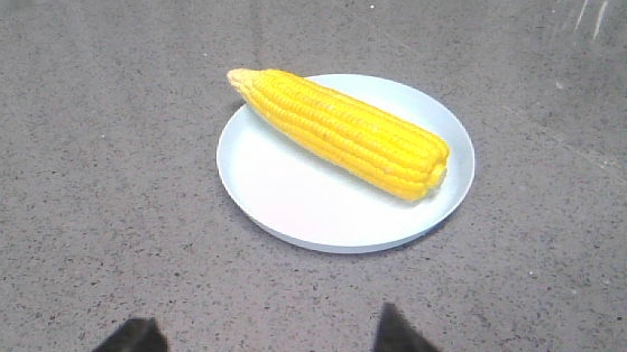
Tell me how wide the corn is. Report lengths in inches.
about 1.8 inches

